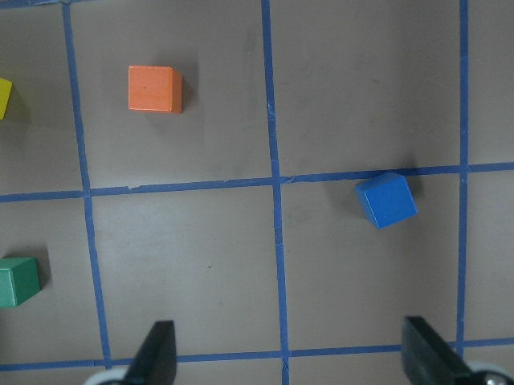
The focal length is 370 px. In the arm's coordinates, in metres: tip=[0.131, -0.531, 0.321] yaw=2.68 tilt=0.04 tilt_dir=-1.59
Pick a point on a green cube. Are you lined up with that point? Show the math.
Green cube: pixel (18, 272)
Where the gripper would land: (273, 218)
Offset right in the image ~ -0.316 m
Offset up in the image ~ -0.057 m
Image right, in the arm's axes = (cos(yaw), sin(yaw)) = (cos(2.68), sin(2.68)) = (-0.895, 0.445)
Image up, in the arm's axes = (-sin(yaw), cos(yaw)) = (-0.445, -0.895)
Move = offset right * image right + offset up * image up = -0.316 * (-0.895, 0.445) + (-0.057) * (-0.445, -0.895) = (0.308, -0.090) m
Target = tip + move = (0.131, -0.531) + (0.308, -0.090) = (0.439, -0.621) m
Length of the move = sqrt(0.308**2 + (-0.090)**2) = 0.321 m
Lined up (within 0.02 m)? 0.321 >= 0.02, so no
